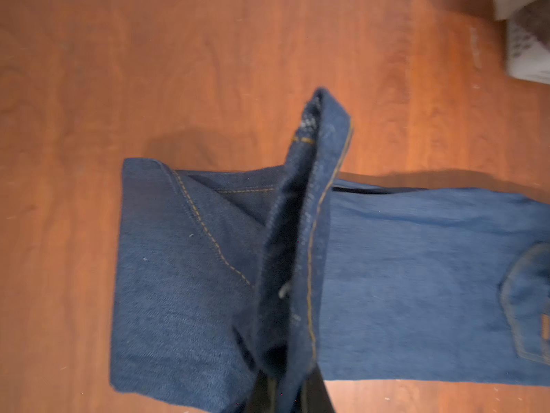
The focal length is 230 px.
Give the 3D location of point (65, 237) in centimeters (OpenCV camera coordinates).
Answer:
(-20.4, 2.9, 23.9)

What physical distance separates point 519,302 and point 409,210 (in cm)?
20.6

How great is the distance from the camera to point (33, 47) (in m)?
0.245

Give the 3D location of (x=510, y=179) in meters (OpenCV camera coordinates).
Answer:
(0.334, -0.036, 0.305)

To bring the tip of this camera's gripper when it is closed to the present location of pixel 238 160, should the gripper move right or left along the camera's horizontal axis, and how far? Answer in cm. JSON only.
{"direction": "left", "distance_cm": 4.5}

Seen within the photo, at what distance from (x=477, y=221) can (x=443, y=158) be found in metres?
0.086

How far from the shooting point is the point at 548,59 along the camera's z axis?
0.257 metres

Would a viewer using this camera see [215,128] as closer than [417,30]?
Yes

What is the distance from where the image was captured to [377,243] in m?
0.273

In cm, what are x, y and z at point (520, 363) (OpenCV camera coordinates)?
(33.0, 19.6, 28.1)

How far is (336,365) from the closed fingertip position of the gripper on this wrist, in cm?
21.2

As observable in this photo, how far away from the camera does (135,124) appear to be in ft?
0.825

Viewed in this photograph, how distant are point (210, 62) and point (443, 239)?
0.345 meters

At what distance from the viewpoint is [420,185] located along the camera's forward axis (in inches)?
11.31

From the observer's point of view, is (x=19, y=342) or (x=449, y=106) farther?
(x=449, y=106)

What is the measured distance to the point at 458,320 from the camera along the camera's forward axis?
0.907ft

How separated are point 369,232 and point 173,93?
264mm

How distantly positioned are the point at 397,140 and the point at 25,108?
398mm

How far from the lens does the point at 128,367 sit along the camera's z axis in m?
0.226

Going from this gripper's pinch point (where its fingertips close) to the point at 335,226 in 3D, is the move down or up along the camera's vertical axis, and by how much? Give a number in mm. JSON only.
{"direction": "up", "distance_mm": 31}

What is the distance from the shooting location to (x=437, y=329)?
0.272m

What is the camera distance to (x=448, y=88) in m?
0.299

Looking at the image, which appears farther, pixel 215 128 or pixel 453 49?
pixel 453 49

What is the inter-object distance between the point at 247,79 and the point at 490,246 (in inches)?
14.50

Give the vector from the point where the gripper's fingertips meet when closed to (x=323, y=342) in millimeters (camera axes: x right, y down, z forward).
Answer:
(51, 93, 165)
